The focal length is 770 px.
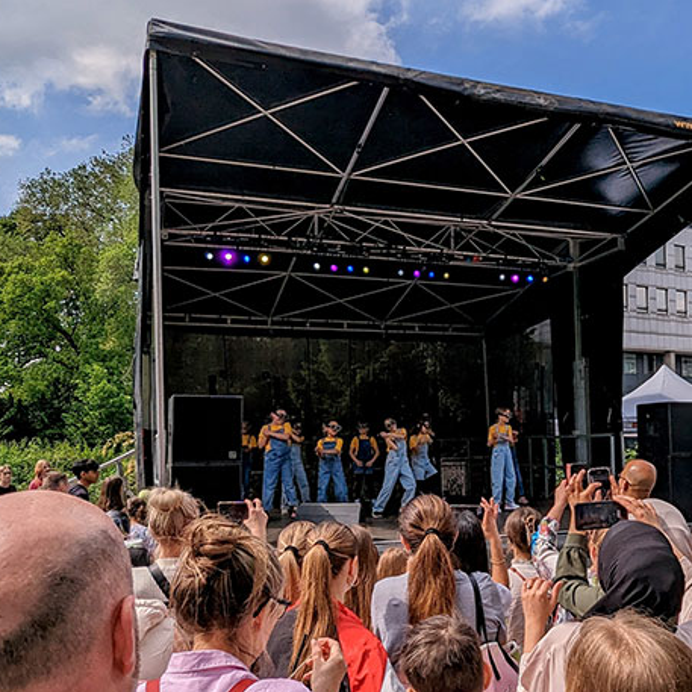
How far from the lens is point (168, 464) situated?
832 centimetres

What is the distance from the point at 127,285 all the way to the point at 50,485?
26.6 metres

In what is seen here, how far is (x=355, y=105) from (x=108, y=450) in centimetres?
2289

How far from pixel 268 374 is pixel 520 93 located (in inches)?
392

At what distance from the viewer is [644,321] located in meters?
41.4

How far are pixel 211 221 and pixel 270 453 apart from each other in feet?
13.4

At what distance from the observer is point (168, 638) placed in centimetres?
217

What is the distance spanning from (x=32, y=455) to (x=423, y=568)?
28855 millimetres

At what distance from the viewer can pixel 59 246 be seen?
33.4 meters

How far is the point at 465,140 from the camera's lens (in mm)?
8386

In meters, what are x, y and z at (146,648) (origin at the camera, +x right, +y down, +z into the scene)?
(-0.54, 0.83, 2.13)

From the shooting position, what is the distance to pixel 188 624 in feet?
5.97

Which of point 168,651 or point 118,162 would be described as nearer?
point 168,651

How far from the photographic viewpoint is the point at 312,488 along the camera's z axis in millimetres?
15812

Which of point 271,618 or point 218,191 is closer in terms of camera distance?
point 271,618

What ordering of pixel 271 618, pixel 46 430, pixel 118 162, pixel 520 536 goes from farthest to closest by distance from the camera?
pixel 118 162 > pixel 46 430 > pixel 520 536 > pixel 271 618

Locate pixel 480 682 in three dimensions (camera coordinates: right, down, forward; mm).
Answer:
(321, 802, 1767)

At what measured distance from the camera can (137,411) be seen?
13955 mm

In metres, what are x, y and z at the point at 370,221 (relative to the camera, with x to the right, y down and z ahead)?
(0.37, -1.71, 10.86)

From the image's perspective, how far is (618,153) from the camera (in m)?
8.68

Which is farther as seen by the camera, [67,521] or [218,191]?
[218,191]

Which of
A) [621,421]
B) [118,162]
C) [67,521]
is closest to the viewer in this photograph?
[67,521]

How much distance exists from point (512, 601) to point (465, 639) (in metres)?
1.65
